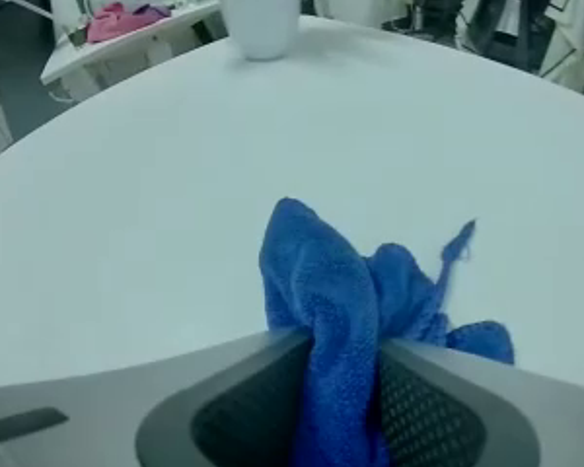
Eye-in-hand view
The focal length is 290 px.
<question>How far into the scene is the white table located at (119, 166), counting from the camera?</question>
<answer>In this image, the depth of the white table located at (119, 166) is roughly 0.238 meters.</answer>
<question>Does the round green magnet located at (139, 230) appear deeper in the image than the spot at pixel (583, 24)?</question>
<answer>I'd need a view that shows the round green magnet, and this one doesn't.</answer>
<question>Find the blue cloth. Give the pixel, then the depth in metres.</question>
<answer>(328, 285), 0.104 meters</answer>
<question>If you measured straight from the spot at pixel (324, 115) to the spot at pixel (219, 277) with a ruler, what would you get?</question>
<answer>A straight line from the spot at pixel (324, 115) to the spot at pixel (219, 277) would be 0.150 meters long.</answer>
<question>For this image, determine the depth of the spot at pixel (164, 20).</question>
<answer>Relative to the camera, the spot at pixel (164, 20) sits at a depth of 0.633 meters.</answer>
